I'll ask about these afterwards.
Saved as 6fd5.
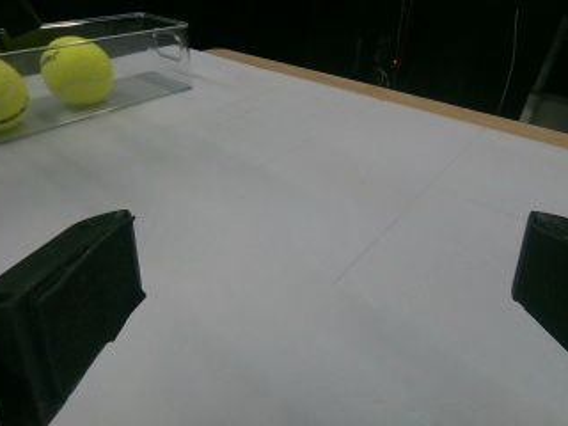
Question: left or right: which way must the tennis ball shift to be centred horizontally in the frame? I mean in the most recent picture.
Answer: right

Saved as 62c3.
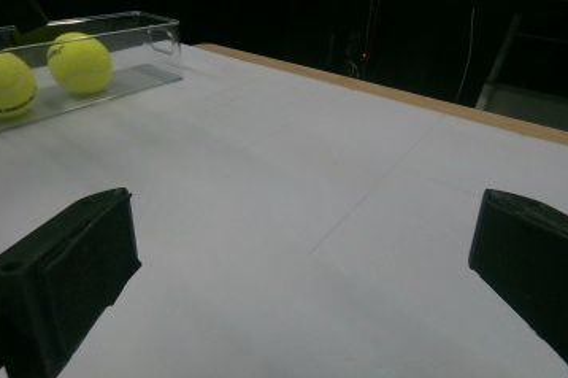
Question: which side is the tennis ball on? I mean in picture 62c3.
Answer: left

